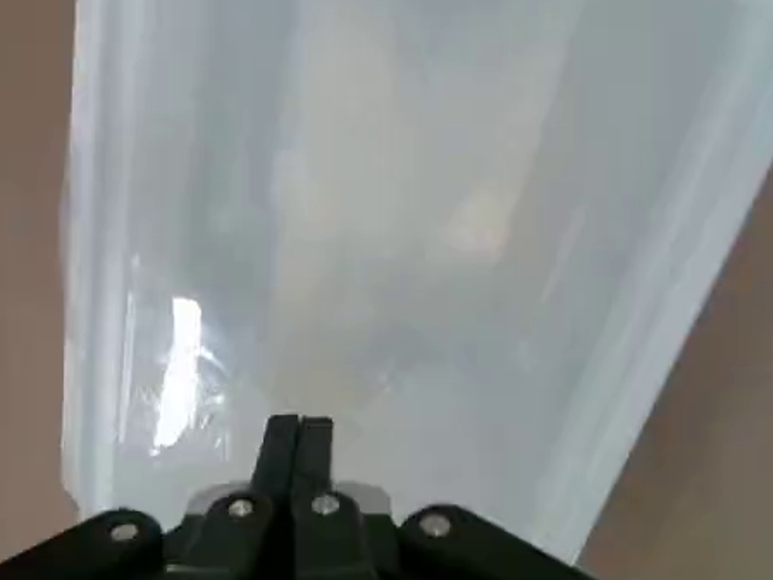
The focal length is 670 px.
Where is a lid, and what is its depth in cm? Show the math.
Location: (443, 176)
Edges: (73, 149), (759, 184)
Apparent size = √((759 − 73)² + (184 − 149)²) = 687 px
Real size ≈ 27.0 cm
Distance = focal length × real size / apparent size = 670 × 27.0 / 687 = 26.3 cm
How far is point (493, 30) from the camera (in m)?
0.242
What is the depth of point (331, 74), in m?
0.248
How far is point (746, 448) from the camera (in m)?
0.336
